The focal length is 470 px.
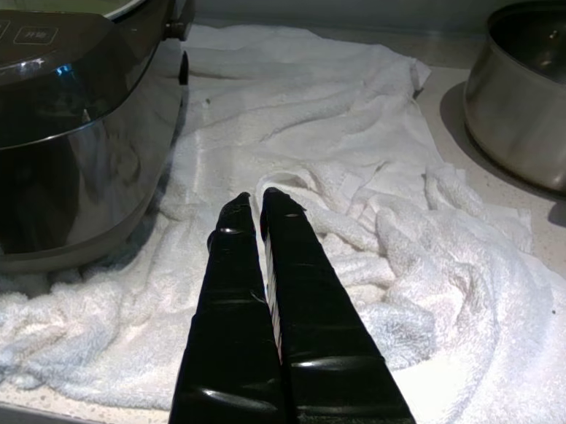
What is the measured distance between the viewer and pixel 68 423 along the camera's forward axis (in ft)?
0.98

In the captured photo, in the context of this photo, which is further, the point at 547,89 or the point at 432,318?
the point at 547,89

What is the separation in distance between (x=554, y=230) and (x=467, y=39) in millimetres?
354

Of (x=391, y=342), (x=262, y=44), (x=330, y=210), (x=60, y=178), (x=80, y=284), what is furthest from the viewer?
(x=262, y=44)

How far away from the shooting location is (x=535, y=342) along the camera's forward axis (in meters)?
0.36

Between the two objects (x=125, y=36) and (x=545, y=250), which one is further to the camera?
(x=545, y=250)

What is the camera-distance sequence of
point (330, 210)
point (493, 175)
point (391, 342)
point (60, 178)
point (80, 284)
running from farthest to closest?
1. point (493, 175)
2. point (330, 210)
3. point (80, 284)
4. point (391, 342)
5. point (60, 178)

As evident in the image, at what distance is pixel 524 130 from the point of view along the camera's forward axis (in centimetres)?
49.0

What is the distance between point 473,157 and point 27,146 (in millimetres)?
458

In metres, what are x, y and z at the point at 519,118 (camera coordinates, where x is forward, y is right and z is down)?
(0.490, 0.226, -0.090)

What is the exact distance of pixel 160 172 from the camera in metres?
0.37

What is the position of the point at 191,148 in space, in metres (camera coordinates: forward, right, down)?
(0.485, -0.098, -0.066)

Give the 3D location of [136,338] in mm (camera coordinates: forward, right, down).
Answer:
(325, -107, 92)

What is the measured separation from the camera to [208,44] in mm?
663

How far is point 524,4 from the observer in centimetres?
57.8

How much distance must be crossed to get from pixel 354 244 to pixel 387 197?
0.07 metres

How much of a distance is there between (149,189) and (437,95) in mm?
428

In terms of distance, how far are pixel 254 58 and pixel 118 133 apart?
38.3 centimetres

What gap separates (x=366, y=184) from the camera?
1.514 feet

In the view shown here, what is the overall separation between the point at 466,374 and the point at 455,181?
0.21 metres

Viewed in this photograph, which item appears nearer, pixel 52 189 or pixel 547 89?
pixel 52 189

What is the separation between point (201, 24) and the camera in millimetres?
709

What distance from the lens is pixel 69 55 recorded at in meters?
0.24
